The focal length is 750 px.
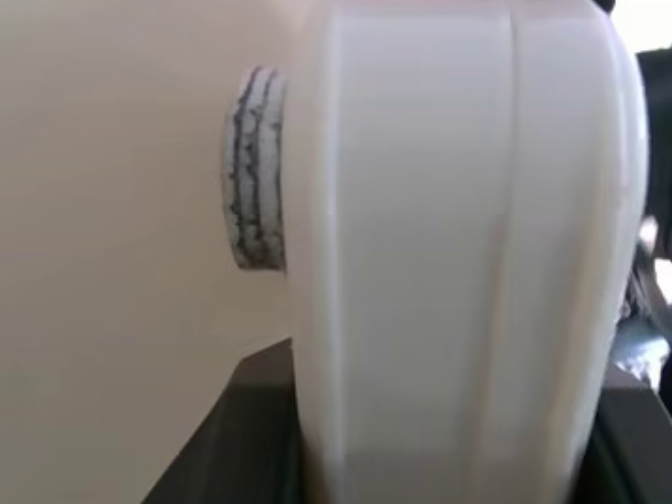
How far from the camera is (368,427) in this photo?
61 millimetres

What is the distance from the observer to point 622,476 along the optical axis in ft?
0.20

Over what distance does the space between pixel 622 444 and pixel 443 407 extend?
0.02 metres

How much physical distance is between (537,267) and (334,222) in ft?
0.05

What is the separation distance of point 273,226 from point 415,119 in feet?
0.05

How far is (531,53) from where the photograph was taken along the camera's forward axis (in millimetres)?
57

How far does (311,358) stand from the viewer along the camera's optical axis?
0.06 m

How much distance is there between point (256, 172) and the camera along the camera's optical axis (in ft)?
0.21

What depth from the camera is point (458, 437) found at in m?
0.06

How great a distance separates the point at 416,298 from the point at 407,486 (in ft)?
0.06

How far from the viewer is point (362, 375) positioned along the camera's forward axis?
6.0cm

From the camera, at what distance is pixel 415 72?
0.06 meters

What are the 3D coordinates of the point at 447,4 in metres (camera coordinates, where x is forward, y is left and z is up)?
(0.059, -0.009, 0.019)

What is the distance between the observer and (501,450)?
6.1cm

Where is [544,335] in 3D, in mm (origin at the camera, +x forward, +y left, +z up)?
(58, -17, -7)

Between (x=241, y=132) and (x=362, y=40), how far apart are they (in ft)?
0.05

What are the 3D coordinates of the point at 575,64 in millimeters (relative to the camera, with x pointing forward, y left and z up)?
(57, -18, 14)
